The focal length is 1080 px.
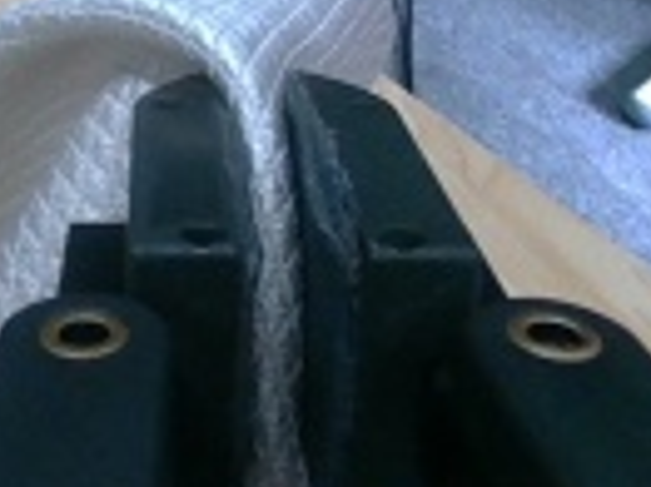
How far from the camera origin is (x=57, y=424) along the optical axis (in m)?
0.063

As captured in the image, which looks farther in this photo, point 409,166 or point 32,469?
point 409,166

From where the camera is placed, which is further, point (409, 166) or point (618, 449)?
point (409, 166)

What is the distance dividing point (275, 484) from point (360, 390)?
15 millimetres

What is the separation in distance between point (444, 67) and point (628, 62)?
31.9 centimetres

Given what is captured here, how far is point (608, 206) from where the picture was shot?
1472 millimetres

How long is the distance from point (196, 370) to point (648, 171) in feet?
5.033

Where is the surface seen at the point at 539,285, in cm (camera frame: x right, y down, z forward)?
(8.2, 1.5, 45.3)

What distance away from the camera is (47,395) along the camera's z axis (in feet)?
0.215

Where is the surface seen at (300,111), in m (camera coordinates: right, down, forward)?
(-0.003, -0.012, 0.100)

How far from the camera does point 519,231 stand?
47.0 cm

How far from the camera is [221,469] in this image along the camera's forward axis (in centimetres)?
8.1

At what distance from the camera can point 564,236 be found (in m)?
0.478

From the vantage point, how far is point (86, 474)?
0.060 metres

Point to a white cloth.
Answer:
(91,106)

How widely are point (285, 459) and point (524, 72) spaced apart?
1.573m

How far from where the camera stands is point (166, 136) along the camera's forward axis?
0.093 meters
